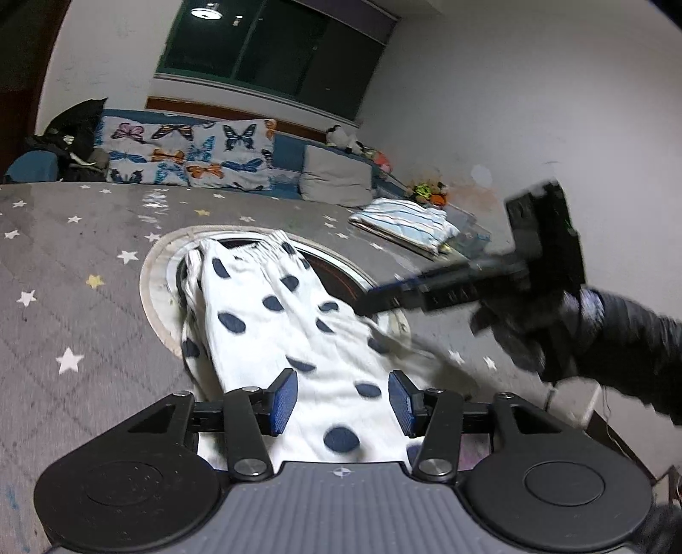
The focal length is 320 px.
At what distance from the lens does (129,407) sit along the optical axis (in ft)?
0.516

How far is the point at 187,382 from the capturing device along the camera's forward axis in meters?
0.195

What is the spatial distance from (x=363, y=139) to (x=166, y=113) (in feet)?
6.192

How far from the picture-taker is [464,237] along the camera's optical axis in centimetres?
186.4

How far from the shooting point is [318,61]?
2.311 m

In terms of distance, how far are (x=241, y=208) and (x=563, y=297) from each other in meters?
0.496

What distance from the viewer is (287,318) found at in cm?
24.3

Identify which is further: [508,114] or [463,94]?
[463,94]

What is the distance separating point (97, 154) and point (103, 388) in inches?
59.58

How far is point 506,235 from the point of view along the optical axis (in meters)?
1.823

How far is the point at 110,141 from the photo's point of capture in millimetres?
1191

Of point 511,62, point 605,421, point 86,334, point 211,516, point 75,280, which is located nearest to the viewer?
point 211,516

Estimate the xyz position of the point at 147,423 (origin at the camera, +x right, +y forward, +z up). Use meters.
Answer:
(-0.054, 0.070, -0.034)

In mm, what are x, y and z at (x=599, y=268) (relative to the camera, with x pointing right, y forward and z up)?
(1409, 1350, 175)

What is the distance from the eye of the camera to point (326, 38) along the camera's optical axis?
218.5 centimetres

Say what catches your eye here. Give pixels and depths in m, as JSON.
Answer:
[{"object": "folded striped cloth", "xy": [404, 226], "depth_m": 0.660}]

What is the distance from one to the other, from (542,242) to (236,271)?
0.797ft

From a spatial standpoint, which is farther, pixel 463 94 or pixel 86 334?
pixel 463 94
